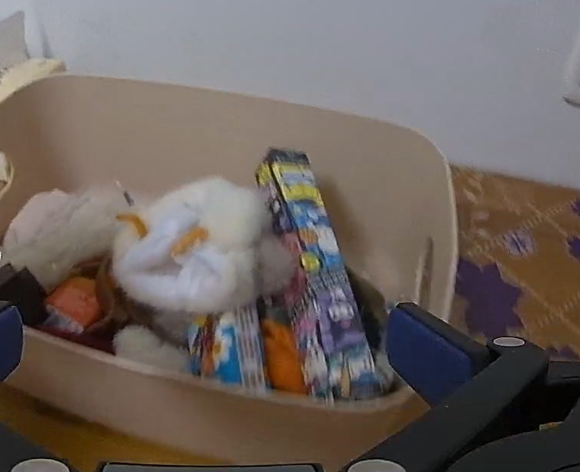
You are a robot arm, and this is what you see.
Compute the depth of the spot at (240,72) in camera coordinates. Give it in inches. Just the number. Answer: 19.8
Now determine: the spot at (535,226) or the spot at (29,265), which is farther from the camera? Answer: spot at (535,226)
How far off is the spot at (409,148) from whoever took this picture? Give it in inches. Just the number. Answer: 14.0
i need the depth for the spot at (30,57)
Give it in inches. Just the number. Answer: 20.3
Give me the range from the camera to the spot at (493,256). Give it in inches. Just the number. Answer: 16.7
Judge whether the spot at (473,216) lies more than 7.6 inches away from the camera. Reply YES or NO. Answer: YES.
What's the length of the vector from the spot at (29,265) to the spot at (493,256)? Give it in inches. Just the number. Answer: 13.0
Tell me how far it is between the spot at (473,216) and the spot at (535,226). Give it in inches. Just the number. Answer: 2.2
